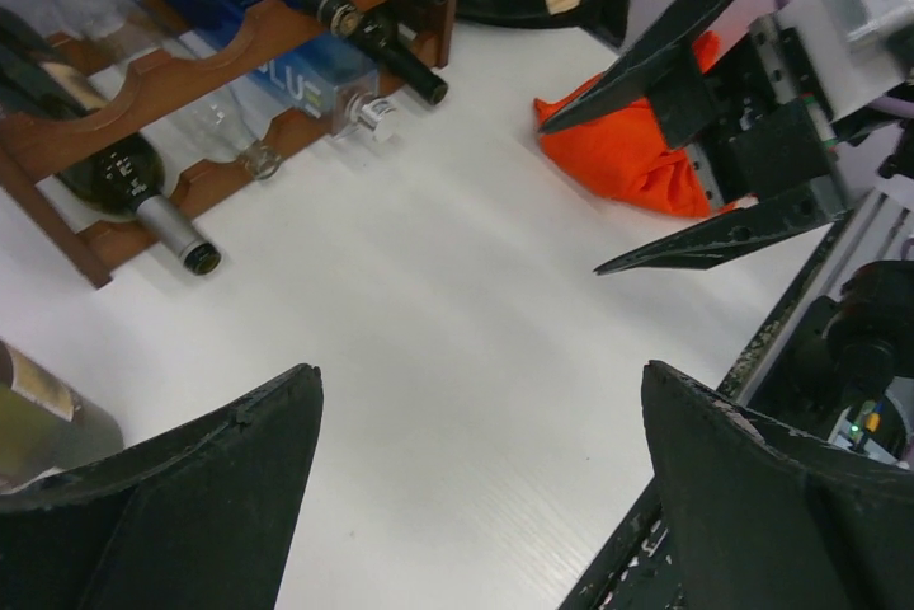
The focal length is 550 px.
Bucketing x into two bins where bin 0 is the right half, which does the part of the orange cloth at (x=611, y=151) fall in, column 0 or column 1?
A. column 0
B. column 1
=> A
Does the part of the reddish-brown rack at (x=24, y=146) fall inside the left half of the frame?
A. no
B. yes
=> B
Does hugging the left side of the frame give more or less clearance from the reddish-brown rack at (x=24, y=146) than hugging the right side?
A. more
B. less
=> B
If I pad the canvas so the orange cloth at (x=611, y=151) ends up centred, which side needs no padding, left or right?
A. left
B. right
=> A
